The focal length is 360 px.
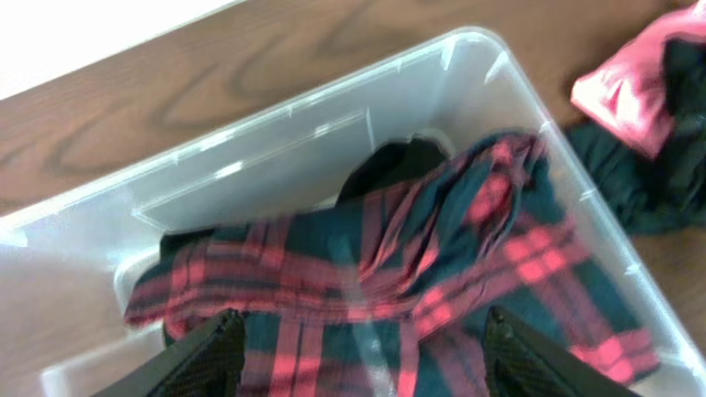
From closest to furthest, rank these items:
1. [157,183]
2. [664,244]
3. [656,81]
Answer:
[157,183]
[656,81]
[664,244]

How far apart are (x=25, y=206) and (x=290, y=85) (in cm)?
30.0

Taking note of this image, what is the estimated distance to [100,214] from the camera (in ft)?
0.81

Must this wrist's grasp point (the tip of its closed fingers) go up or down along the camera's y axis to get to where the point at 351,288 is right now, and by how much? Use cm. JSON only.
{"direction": "down", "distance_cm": 2.3}

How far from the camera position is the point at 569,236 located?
0.23 m

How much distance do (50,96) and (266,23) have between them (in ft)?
0.83

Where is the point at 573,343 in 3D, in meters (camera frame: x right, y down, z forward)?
(0.132, 0.088, 0.216)

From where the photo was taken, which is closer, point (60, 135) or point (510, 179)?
point (510, 179)

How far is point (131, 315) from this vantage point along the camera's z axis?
23.2 centimetres

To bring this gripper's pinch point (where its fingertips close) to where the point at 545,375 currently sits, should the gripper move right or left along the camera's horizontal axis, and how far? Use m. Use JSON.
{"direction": "right", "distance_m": 0.033}

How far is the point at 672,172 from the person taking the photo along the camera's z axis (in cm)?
28.9

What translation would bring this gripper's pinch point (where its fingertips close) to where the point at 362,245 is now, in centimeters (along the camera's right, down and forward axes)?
(0.5, -0.4, 13.8)

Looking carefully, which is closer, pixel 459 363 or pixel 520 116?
pixel 459 363

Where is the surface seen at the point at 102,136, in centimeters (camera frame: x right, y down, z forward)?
(-27.3, -6.8, 38.1)

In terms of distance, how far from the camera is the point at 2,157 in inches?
14.82

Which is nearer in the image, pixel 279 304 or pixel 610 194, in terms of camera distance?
pixel 279 304

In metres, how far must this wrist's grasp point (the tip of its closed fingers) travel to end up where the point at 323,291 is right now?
0.13

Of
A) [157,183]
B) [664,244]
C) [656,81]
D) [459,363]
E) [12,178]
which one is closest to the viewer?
[459,363]

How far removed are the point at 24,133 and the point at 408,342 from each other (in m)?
0.45

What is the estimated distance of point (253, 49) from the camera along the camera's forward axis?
1.324 feet

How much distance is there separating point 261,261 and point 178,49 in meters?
0.31

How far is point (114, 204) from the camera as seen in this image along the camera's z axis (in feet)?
0.80

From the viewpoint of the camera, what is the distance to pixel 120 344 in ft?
1.09

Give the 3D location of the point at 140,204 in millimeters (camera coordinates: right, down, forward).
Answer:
(-156, 4, 258)

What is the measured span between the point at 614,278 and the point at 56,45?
535mm

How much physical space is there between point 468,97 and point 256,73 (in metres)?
0.24

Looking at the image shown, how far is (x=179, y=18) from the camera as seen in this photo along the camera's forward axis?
0.41 metres
